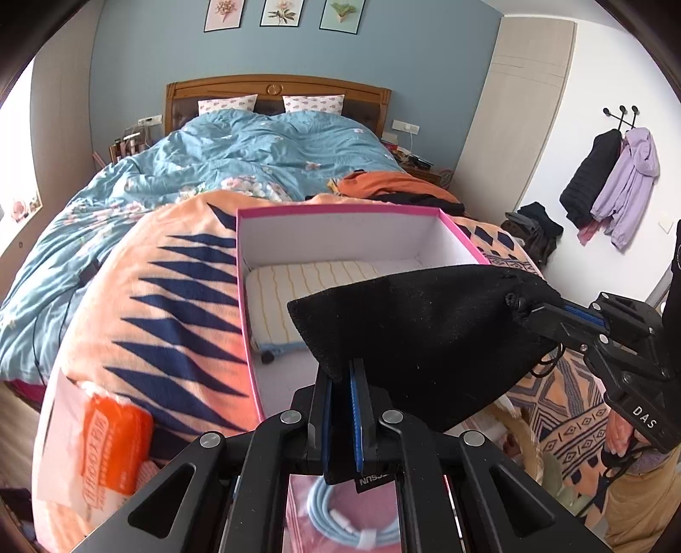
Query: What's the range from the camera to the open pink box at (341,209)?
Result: 32.2cm
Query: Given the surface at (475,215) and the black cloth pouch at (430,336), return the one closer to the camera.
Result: the black cloth pouch at (430,336)
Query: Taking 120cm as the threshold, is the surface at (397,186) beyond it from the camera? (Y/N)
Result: N
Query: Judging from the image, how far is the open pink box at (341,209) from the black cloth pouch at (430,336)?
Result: 23.9cm
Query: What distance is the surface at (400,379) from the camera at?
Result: 12.6cm
